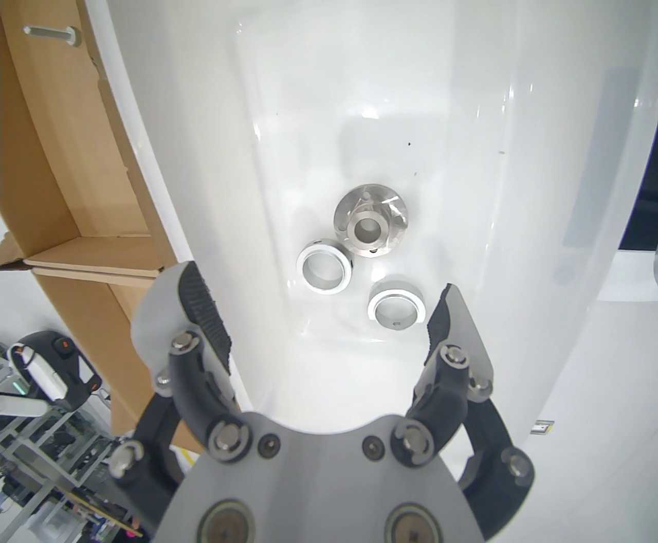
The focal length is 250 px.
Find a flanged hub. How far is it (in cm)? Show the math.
Location: (370, 226)
Opposite edges: (338, 204), (402, 236)
Size in pixels = sqrt((402 - 338)^2 + (236 - 204)^2) = 72 px
Real size: about 5.3 cm
Depth = focal length * real size / size in pixels = 250 * 5.3 / 72 = 18.4 cm
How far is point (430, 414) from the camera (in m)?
0.07
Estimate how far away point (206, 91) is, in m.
0.18
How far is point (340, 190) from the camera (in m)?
0.19
